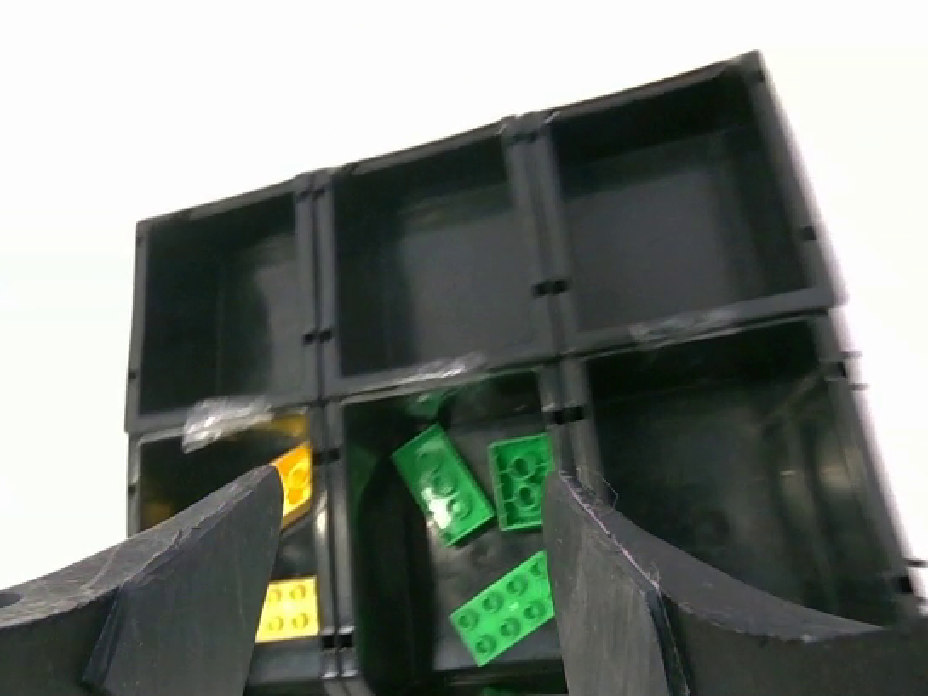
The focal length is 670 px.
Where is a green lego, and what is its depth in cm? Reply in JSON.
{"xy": [523, 458], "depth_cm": 36.0}
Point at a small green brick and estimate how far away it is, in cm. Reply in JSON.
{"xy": [443, 485], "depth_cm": 37.9}
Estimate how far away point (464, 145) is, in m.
0.398
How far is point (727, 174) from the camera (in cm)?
38.7
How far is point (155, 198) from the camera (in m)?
0.510
